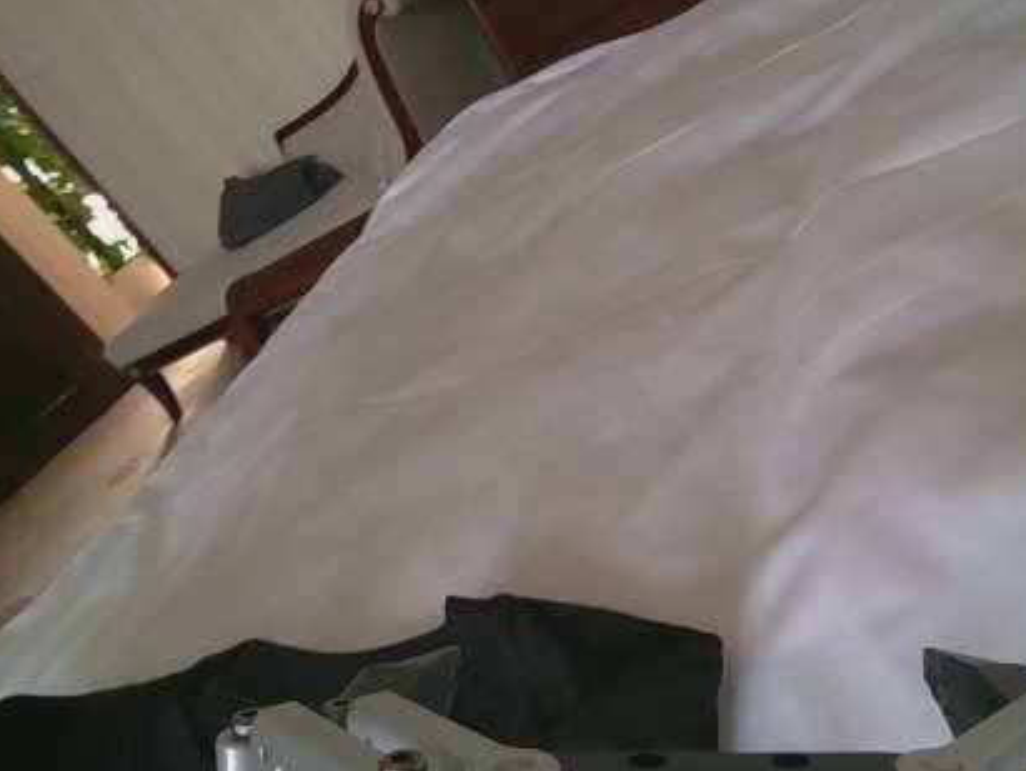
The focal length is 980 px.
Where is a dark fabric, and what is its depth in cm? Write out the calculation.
Pixel: (253, 204)
Endpoints: (222, 217), (327, 165)
Size in the image = √((327 - 222)² + (217 - 165)²) = 117 px
Actual size ≈ 43.8 cm
Depth = focal length × actual size / size in the image = 980 × 43.8 / 117 = 366.9 cm
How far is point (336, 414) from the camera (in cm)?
67.8
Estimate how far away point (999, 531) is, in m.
0.29
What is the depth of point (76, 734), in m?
0.47
